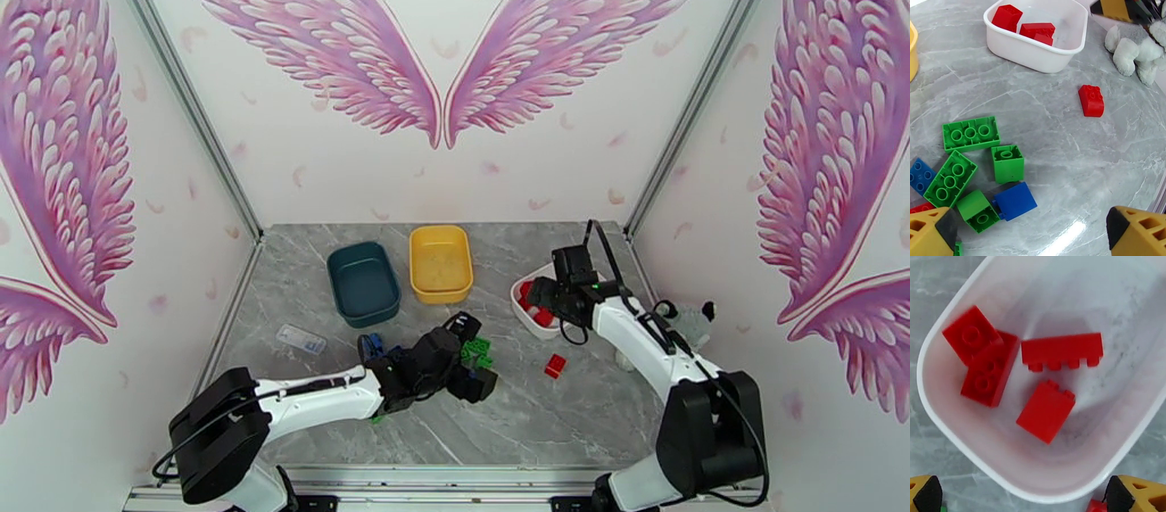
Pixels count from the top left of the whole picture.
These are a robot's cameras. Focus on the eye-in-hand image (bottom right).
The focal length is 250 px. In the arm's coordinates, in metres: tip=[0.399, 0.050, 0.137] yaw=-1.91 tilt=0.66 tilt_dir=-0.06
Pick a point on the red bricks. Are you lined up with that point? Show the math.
Red bricks: at (1047, 414)
Where the gripper would land, going straight down: (1054, 443)
Error right in the image ~ -0.002 m
Error up in the image ~ 0.028 m
Image right, in the arm's axes = (cos(yaw), sin(yaw)) = (cos(-1.91), sin(-1.91)) = (-0.333, -0.943)
Image up, in the arm's axes = (-sin(yaw), cos(yaw)) = (0.943, -0.333)
Move = error right * image right + error up * image up = -0.002 * (-0.333, -0.943) + 0.028 * (0.943, -0.333) = (0.027, -0.007) m
Target = tip + move = (0.399, 0.050) + (0.027, -0.007) = (0.426, 0.043) m
Distance to move = sqrt(0.027**2 + (-0.007)**2) = 0.028 m
Lined up (within 0.02 m)? 0.028 >= 0.02, so no
